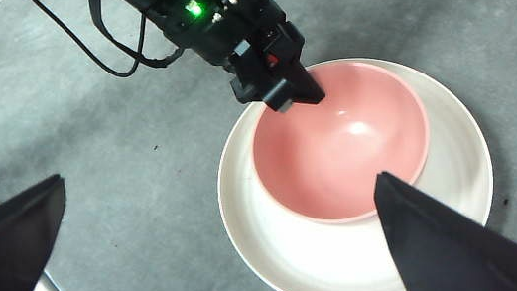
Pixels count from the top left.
Centering the tool tip on the white plate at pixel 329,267 calls for a sideways translation of 78 millimeters to the right.
Centering the tool tip on the bowl at pixel 319,155 calls for a sideways translation of 81 millimeters to the right.
